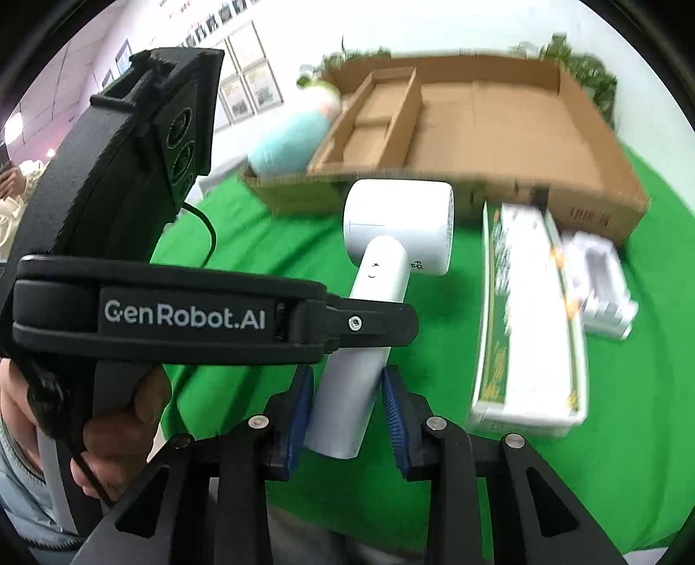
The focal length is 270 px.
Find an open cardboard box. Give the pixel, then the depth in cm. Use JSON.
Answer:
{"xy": [500, 131], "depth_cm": 27.5}

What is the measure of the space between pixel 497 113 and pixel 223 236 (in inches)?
18.25

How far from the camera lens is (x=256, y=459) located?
62 millimetres

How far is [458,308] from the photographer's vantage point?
0.190 metres

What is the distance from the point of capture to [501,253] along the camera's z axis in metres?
0.158

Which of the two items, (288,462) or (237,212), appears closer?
(288,462)

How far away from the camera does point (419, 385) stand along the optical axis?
0.531 feet

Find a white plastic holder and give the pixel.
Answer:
(604,287)

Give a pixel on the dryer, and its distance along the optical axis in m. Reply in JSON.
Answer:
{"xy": [400, 226], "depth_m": 0.138}

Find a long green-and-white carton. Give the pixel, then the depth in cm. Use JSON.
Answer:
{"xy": [530, 322], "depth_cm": 12.2}

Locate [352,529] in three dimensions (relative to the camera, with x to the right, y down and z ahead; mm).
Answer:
(2, 139, 119)

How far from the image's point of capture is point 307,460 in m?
0.154

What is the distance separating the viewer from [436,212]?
0.434ft

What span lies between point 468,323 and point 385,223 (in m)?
0.096

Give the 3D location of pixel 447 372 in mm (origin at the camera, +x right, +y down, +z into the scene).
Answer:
(64, 46, 161)

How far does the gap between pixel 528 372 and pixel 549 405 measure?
0.068ft

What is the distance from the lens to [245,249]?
12.16 inches

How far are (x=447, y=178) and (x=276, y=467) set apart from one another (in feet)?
0.785

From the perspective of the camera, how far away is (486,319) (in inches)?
5.20

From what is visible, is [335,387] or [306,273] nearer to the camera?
[335,387]

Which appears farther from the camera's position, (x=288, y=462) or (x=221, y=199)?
(x=221, y=199)
